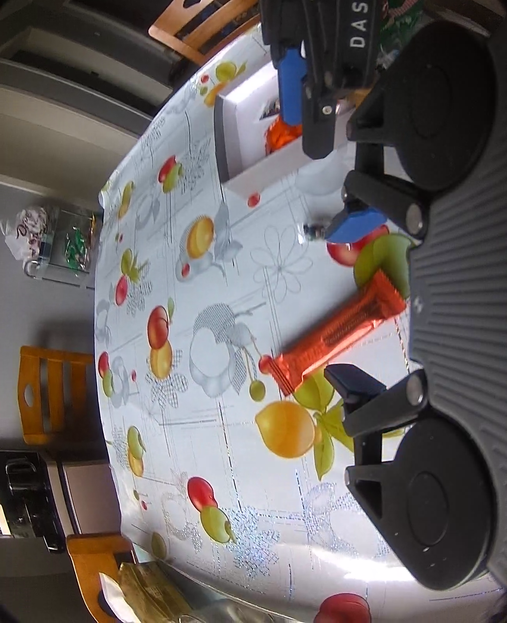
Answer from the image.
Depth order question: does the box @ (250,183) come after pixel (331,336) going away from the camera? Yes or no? yes
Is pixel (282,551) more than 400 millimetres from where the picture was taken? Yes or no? no
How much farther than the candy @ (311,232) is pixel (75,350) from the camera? 986 millimetres
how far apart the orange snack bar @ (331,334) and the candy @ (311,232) 87 millimetres
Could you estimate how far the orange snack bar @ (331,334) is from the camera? 207 millimetres
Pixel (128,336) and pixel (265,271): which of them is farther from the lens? pixel (128,336)
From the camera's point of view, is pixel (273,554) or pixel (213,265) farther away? pixel (213,265)
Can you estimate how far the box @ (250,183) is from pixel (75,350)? 1354 millimetres
